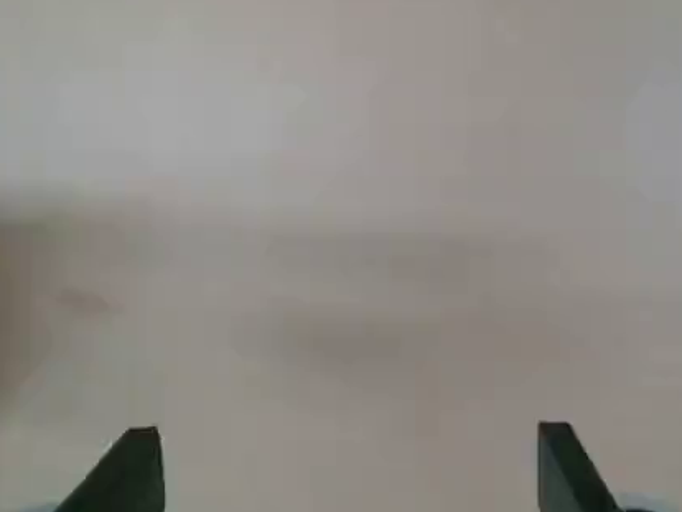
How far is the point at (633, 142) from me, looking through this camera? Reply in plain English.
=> Around 404 millimetres.
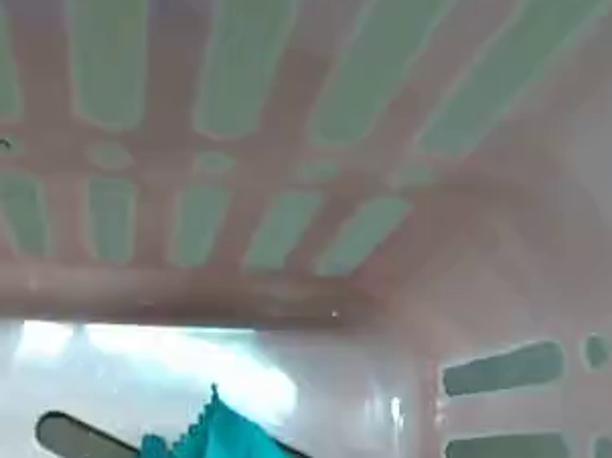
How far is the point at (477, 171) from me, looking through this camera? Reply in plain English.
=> Around 127 millimetres.
